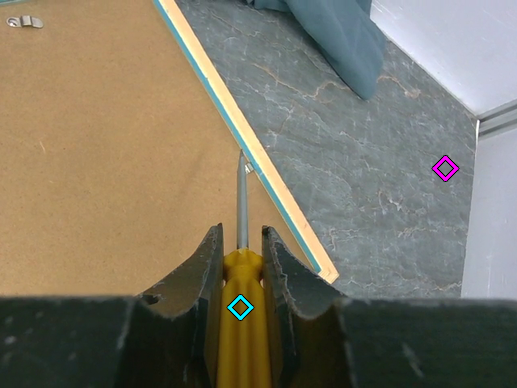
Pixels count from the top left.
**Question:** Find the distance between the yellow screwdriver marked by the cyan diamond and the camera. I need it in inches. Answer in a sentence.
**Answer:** From the viewpoint of this photo, the yellow screwdriver marked by the cyan diamond is 4.0 in away.

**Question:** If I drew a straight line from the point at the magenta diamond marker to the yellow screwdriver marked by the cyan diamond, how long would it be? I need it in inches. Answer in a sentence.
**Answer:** The yellow screwdriver marked by the cyan diamond lies at a distance from the point at the magenta diamond marker of about 17.9 in.

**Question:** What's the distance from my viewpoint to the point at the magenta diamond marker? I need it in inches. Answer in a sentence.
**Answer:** The estimated depth of the point at the magenta diamond marker from the camera is 18.6 in.

